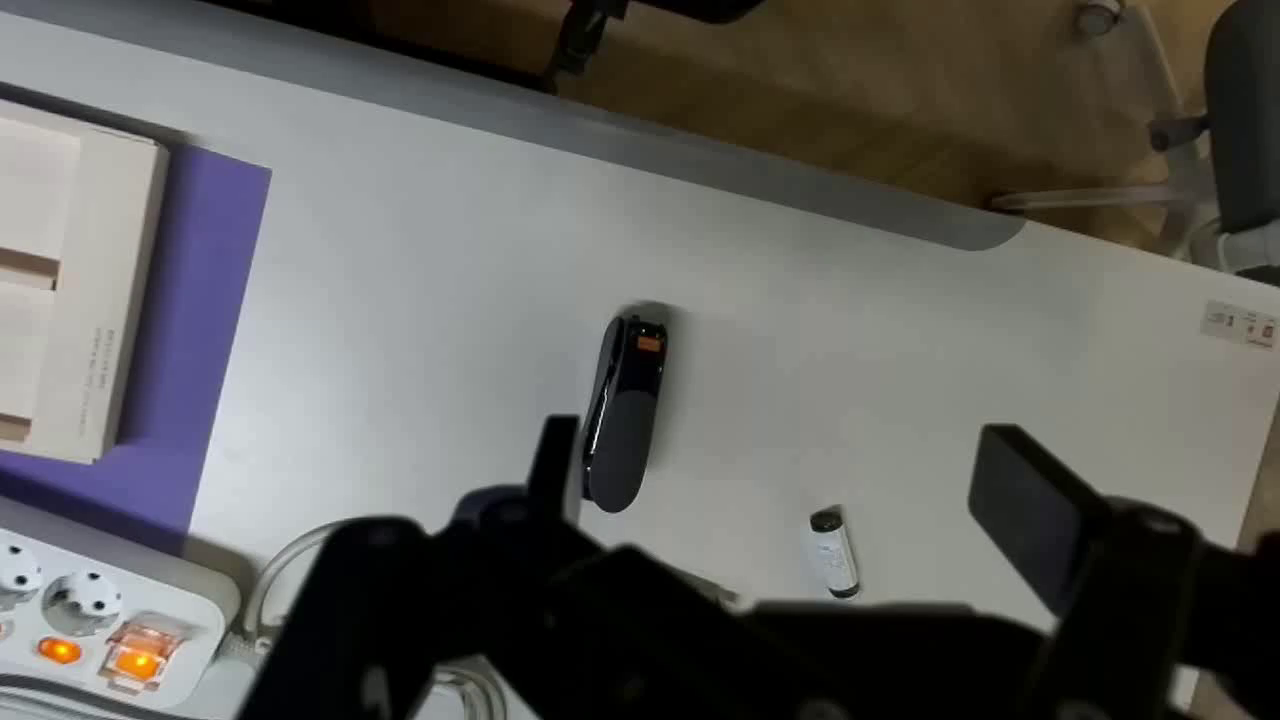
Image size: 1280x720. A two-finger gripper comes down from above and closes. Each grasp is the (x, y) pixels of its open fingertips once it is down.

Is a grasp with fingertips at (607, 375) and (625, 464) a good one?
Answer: No

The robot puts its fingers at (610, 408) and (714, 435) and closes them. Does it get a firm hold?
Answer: No

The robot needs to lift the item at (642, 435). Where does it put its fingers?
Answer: [[571, 434], [660, 407]]

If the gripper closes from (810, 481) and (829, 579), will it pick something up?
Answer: No

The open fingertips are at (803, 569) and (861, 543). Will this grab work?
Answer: Yes

